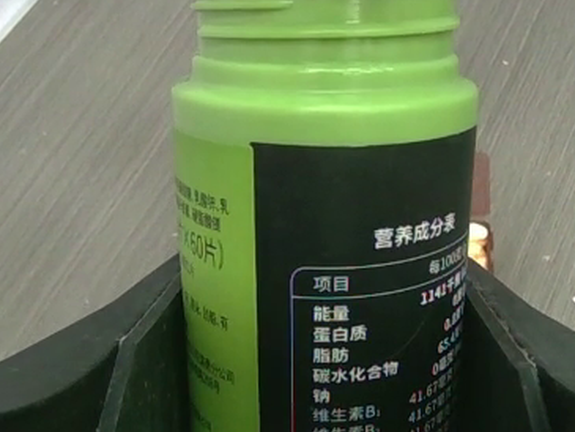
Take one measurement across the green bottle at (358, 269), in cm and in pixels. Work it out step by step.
True size ≈ 4.3 cm
Endpoints: (181, 269), (465, 269)
Apparent size = 465 - 181 = 284 px
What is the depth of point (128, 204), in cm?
47.2
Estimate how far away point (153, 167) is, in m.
0.484
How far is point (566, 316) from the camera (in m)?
0.371
